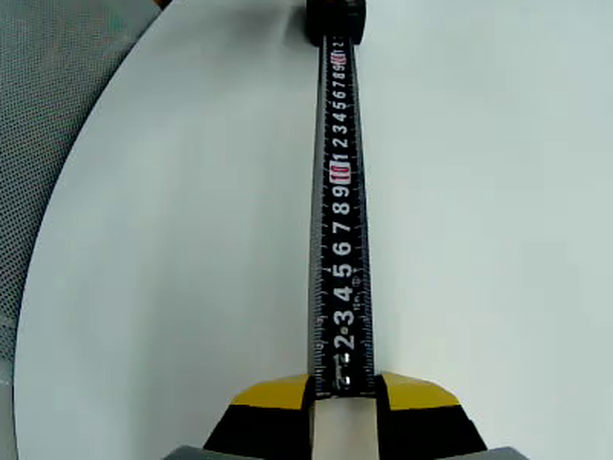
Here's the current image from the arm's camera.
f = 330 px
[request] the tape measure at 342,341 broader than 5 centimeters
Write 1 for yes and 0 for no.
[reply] 0
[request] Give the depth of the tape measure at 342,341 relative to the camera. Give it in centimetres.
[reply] 11.7 centimeters
